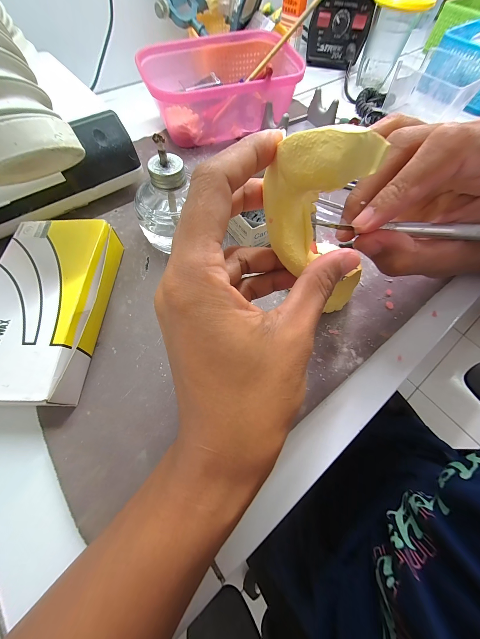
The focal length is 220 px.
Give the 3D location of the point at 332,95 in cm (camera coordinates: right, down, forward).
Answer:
(16.7, -40.8, 40.0)

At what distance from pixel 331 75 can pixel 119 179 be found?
494mm

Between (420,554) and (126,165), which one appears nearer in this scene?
(420,554)

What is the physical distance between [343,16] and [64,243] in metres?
0.578

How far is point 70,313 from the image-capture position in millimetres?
158

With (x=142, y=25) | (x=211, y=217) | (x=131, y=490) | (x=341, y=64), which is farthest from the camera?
(x=341, y=64)

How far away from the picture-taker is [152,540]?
8.3 cm

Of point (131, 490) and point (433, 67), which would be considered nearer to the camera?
point (131, 490)

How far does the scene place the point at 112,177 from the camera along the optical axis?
0.749ft

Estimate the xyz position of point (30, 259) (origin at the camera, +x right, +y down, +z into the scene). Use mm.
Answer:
(-170, -49, 179)

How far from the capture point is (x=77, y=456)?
5.83 inches

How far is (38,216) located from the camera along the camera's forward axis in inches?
8.28

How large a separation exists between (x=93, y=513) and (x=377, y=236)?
0.233 meters

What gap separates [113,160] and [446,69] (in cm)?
50.7

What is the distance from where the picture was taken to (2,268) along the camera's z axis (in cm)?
17.6

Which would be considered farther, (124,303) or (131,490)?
(124,303)

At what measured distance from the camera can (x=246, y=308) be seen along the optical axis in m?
0.095

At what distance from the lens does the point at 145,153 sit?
0.960 ft

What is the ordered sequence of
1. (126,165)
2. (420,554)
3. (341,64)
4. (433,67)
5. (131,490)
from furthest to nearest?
1. (341,64)
2. (433,67)
3. (126,165)
4. (420,554)
5. (131,490)

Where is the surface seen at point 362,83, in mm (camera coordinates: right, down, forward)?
(219, -424, 395)

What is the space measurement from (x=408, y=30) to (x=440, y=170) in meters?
0.470

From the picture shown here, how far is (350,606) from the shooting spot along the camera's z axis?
0.187 metres

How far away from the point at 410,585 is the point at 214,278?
23.5 centimetres
